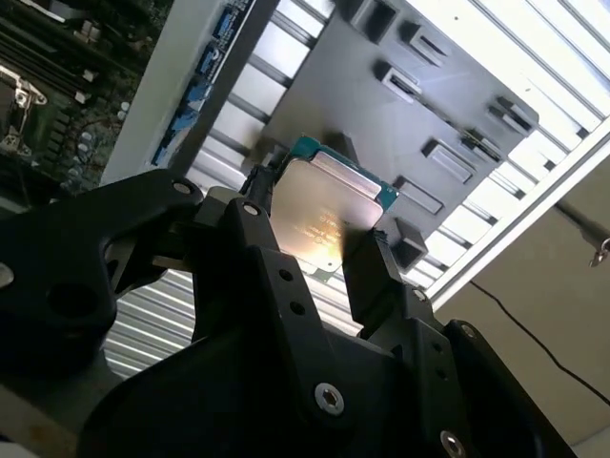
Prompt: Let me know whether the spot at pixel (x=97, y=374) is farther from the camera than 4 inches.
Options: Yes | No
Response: No

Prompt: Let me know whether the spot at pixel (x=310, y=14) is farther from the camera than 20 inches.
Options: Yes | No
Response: No

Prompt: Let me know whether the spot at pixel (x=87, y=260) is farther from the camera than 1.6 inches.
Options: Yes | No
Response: Yes

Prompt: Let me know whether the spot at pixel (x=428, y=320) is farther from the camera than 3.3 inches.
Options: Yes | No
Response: Yes

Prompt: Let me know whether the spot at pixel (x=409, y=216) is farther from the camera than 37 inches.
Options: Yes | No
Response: No

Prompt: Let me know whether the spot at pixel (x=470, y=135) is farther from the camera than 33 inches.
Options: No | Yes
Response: No

